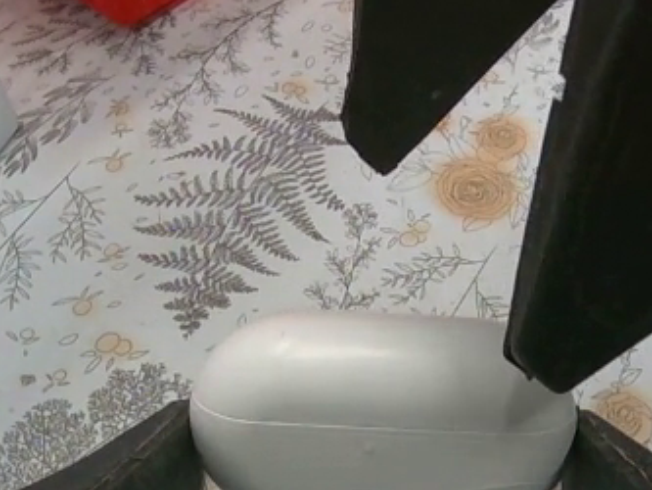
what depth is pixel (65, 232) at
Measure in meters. 0.393 m.
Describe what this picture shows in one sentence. A smooth, rounded white object sits between dark gripper parts at the bottom of the view, above a white surface printed with ferns, sprigs and orange flowers, with two black pointed pieces at the upper right and part of something red at the top.
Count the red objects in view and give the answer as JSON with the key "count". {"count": 1}
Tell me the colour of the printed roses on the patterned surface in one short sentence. The printed roses are a pale orange.
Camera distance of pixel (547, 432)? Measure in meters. 0.121 m.
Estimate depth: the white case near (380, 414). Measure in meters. 0.121 m.
